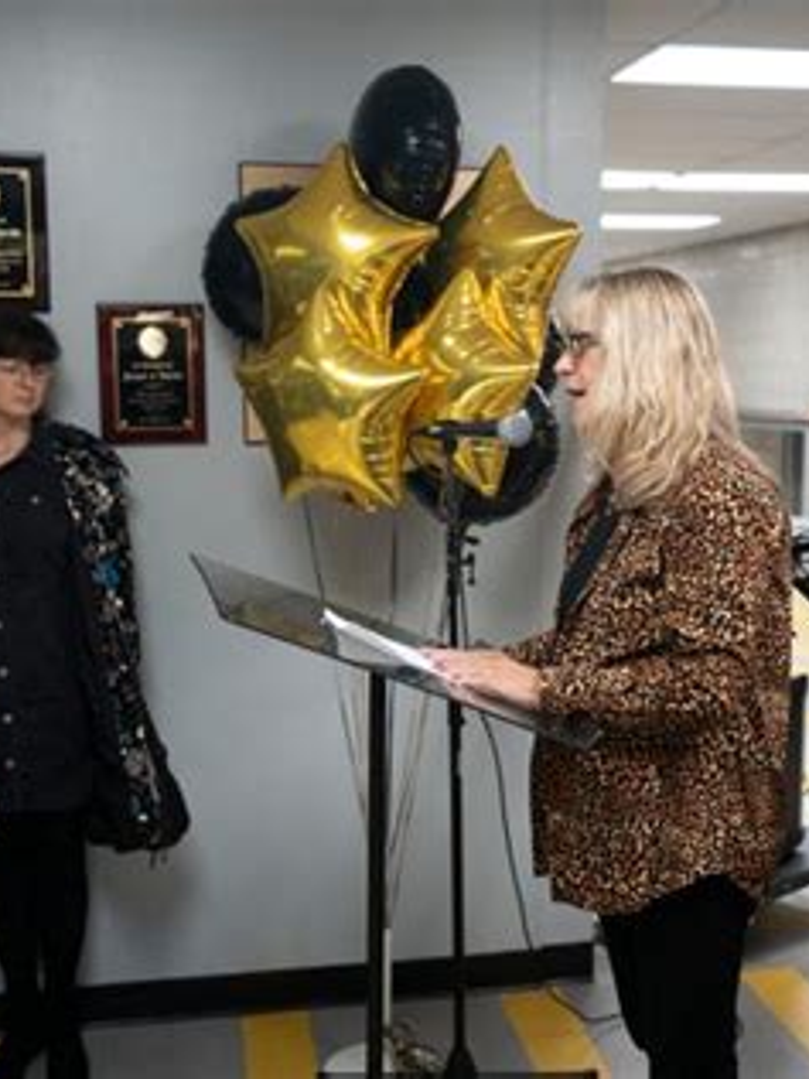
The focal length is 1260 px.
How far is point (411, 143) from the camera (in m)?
2.145
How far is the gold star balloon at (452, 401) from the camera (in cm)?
206.8
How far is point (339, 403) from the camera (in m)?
2.018
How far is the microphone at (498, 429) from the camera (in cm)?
196.7
